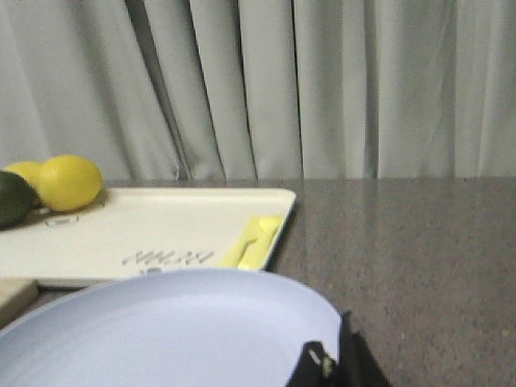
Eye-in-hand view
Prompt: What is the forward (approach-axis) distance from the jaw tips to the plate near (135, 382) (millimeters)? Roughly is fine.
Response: 172 mm

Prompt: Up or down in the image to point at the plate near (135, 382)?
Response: Down

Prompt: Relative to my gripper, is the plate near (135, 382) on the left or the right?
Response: Left

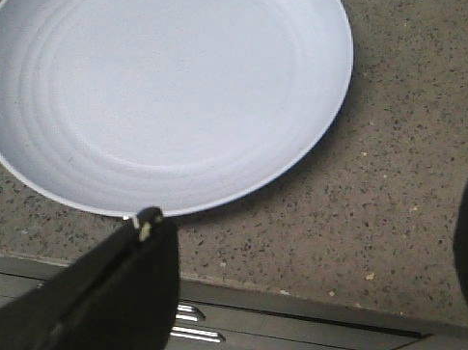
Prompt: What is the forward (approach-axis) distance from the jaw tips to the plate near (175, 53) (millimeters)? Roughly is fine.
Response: 218 mm

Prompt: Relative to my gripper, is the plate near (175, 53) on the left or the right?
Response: Left

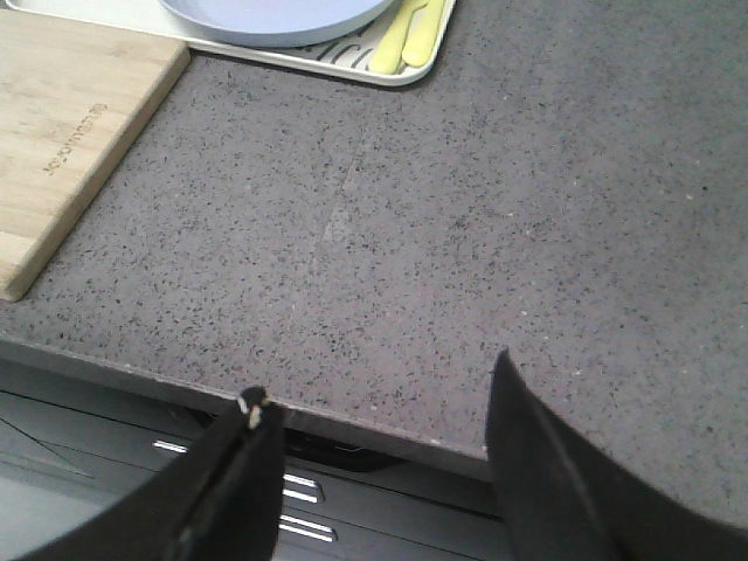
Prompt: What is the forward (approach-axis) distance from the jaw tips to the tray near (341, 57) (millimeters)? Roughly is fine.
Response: 395 mm

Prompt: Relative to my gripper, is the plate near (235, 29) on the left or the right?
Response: Left

